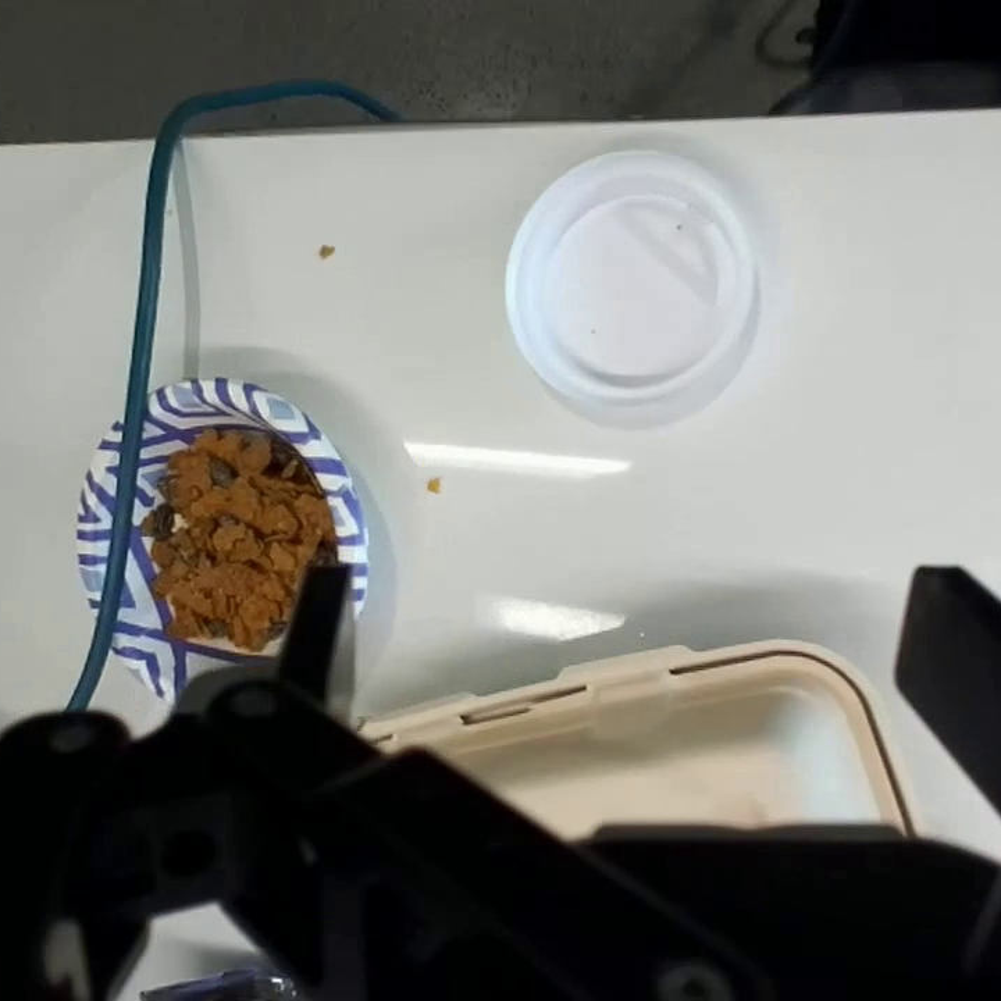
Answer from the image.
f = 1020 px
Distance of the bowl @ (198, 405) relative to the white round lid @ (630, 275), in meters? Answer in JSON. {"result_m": 0.188}
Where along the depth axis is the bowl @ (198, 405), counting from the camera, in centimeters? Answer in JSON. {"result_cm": 43.8}
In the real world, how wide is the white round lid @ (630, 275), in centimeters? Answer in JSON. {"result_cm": 9.2}
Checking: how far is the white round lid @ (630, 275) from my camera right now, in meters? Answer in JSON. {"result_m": 0.387}
